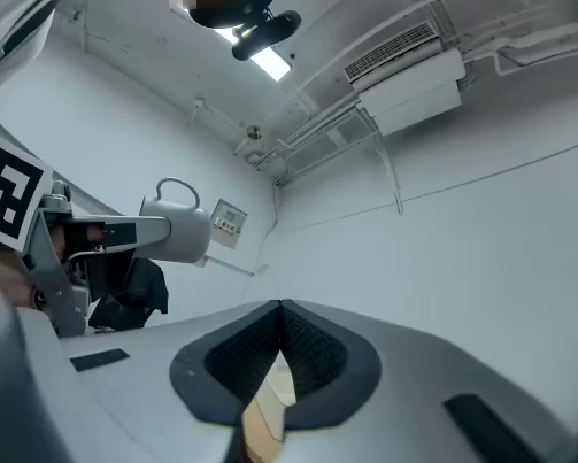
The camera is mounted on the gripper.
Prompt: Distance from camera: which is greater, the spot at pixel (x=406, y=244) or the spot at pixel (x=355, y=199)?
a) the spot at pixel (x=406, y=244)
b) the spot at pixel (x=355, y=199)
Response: b) the spot at pixel (x=355, y=199)

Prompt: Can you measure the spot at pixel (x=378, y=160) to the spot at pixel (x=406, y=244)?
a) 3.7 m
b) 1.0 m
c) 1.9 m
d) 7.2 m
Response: b) 1.0 m

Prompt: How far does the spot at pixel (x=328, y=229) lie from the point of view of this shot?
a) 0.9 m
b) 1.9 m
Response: b) 1.9 m

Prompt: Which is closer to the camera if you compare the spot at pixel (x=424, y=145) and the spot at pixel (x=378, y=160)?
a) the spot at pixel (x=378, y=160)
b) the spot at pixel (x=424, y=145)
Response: b) the spot at pixel (x=424, y=145)

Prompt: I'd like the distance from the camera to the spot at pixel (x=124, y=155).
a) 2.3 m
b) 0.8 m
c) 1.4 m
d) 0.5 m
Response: c) 1.4 m

